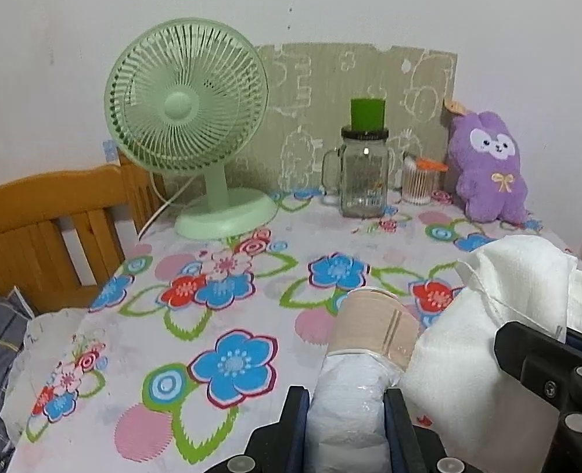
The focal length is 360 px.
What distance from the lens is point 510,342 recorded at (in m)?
0.10

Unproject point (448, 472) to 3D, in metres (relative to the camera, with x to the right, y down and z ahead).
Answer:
(0.034, 0.051, 0.060)

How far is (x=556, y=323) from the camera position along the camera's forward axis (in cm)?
9.7

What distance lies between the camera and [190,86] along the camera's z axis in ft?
1.31

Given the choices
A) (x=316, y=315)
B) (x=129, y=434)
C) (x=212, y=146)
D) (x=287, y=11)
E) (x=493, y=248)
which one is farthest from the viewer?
(x=287, y=11)

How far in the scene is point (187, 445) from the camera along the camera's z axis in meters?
0.24

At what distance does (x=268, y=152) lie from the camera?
2.219ft

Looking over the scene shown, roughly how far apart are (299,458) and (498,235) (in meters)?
0.54

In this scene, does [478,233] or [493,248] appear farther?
[478,233]

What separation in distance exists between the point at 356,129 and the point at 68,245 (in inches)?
27.70

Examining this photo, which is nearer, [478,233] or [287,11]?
[478,233]

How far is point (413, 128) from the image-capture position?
2.095 feet

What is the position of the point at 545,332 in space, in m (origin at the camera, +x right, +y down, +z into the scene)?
(0.089, 0.031, 0.099)

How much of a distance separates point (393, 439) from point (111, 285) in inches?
18.55

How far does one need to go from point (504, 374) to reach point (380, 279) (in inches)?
12.27

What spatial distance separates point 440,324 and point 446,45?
2.046ft

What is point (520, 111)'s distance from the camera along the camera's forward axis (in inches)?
23.37

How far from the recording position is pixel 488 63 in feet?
1.84

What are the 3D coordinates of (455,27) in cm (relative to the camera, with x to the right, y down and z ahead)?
(28.0, -41.0, 53.8)

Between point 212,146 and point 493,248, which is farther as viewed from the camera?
point 212,146

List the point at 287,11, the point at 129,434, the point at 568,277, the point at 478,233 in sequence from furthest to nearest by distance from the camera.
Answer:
the point at 287,11 → the point at 478,233 → the point at 129,434 → the point at 568,277

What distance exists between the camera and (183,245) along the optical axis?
53.7 cm

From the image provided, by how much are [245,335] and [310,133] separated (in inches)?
17.03
